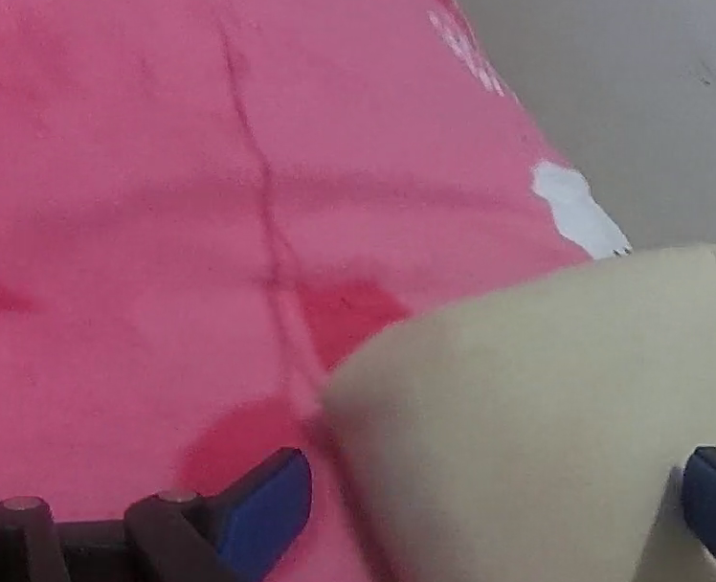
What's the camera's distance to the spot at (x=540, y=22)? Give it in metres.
Roughly 1.139 metres.
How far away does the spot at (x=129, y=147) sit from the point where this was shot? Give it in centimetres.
Roughly 17.3 centimetres.
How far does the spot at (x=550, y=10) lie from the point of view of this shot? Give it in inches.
Roughly 44.1 inches.
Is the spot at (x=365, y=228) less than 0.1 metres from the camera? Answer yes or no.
No.
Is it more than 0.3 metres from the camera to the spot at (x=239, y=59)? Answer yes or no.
No.
